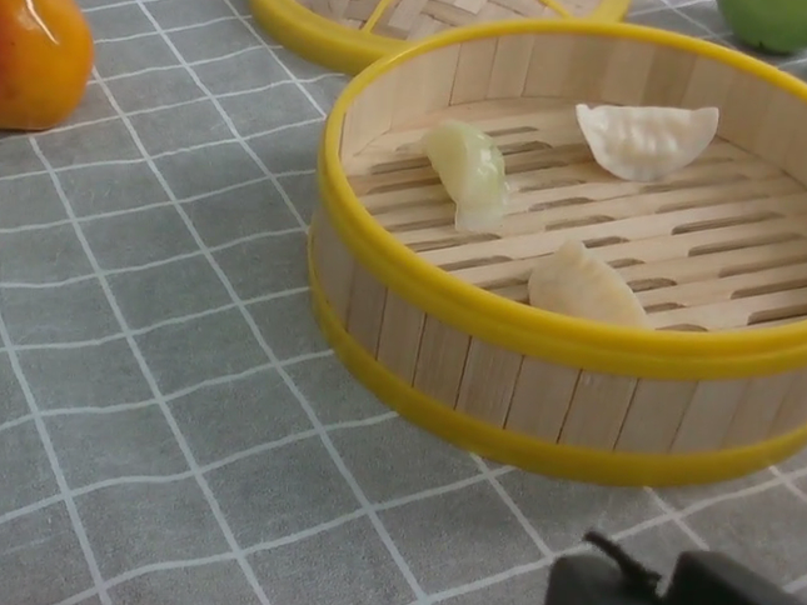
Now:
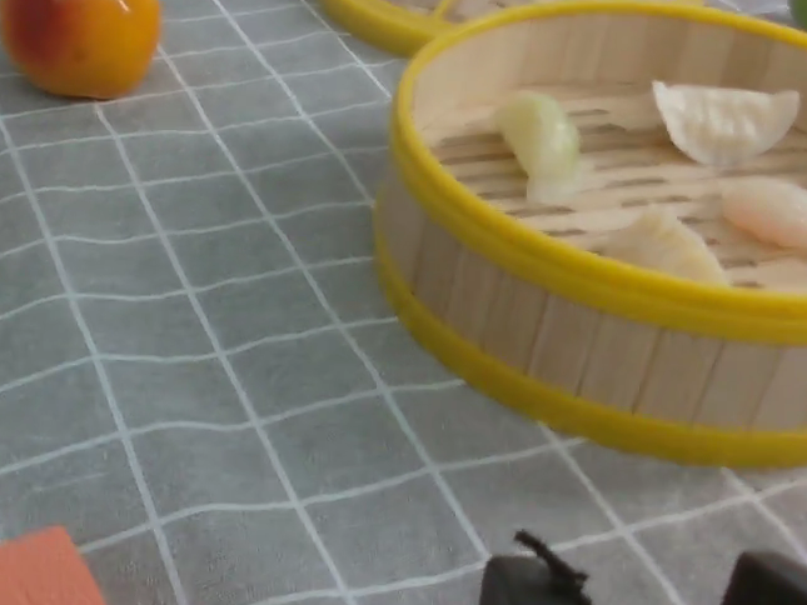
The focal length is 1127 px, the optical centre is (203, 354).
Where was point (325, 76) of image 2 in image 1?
[259, 95]
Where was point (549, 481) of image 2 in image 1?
[480, 513]
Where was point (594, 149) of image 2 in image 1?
[521, 170]
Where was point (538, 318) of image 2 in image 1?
[464, 359]
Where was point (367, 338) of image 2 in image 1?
[303, 374]
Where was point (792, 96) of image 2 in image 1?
[712, 112]
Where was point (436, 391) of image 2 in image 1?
[370, 426]
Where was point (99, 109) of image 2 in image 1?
[34, 140]
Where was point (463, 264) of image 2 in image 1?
[391, 307]
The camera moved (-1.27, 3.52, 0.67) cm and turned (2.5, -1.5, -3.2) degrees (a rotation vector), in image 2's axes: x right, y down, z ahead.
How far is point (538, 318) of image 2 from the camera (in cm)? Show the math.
In image 1: (464, 359)
Lens distortion: small
Without the rotation = (464, 359) rotated by (-2.5, 1.5, 3.2) degrees = (494, 424)
Parallax in y = 424 - 318 = 106 px
Pixels from centre = 424 - 354 = 70 px
Depth = (focal length × move down - pixels from centre × move ahead) / parallax = (1127 × 3.52 - 70 × 0.67) / 106 = (3967.04 - 46.9) / 106 = 3920.14 / 106 = 37.0 cm
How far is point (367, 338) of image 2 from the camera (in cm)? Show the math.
In image 1: (303, 374)
Lens distortion: small
Without the rotation = (303, 374) rotated by (-2.5, 1.5, 3.2) degrees = (330, 430)
Parallax in y = 430 - 338 = 92 px
Pixels from centre = 430 - 354 = 76 px
Depth = (focal length × move down - pixels from centre × move ahead) / parallax = (1127 × 3.52 - 76 × 0.67) / 92 = (3967.04 - 50.92) / 92 = 3916.12 / 92 = 42.6 cm
